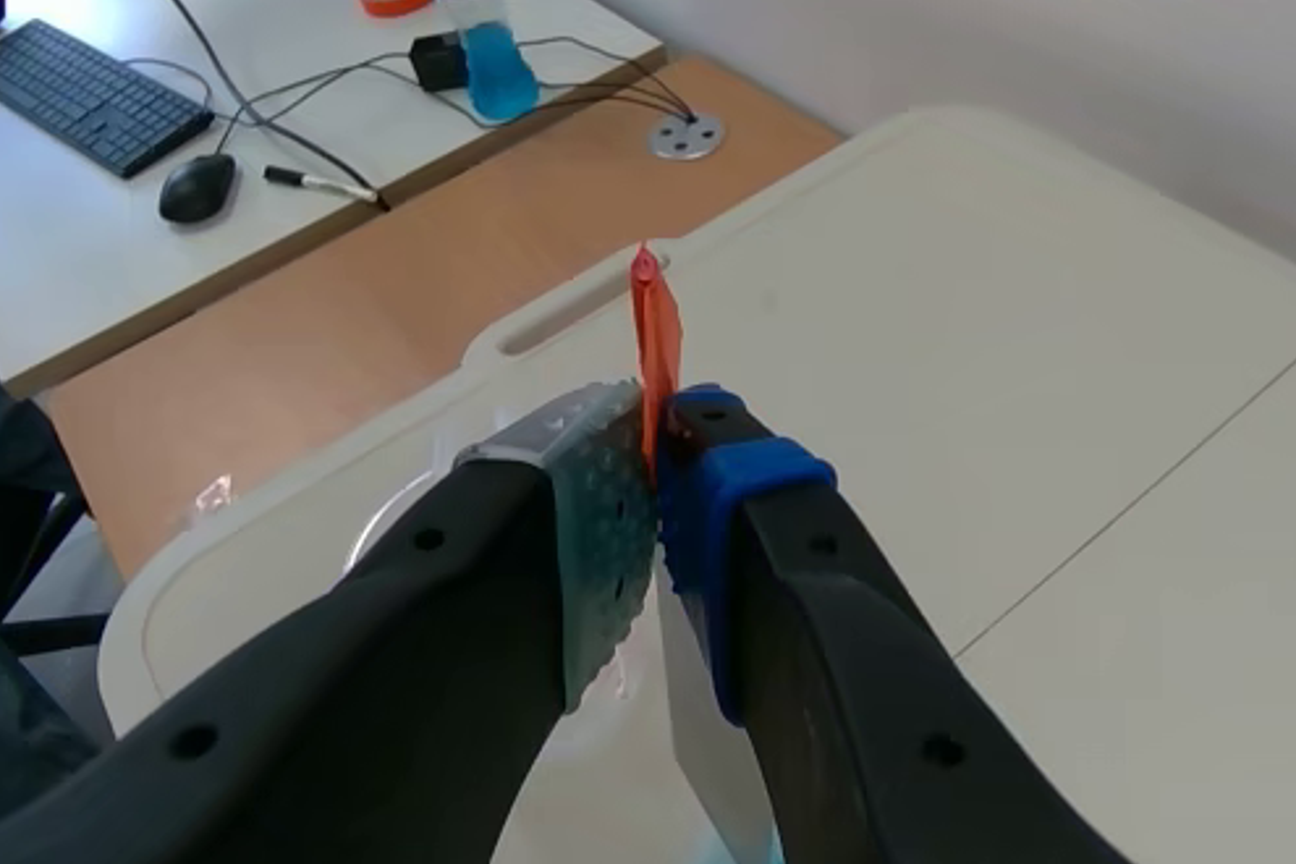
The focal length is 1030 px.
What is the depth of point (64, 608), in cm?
151.1
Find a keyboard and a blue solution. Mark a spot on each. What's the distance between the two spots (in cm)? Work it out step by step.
Keyboard: pixel (64, 85), depth ≈ 113.8 cm
Blue solution: pixel (506, 90), depth ≈ 102.3 cm
Gap across the image ≈ 53.1 cm
Depth gap = 113.8 - 102.3 = 11.5 cm
Straight-line distance = √(gap across the image² + depth gap²) = √(53.1² + 11.5²) = 54.3 cm
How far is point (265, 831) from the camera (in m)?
0.062
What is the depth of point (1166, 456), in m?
0.440
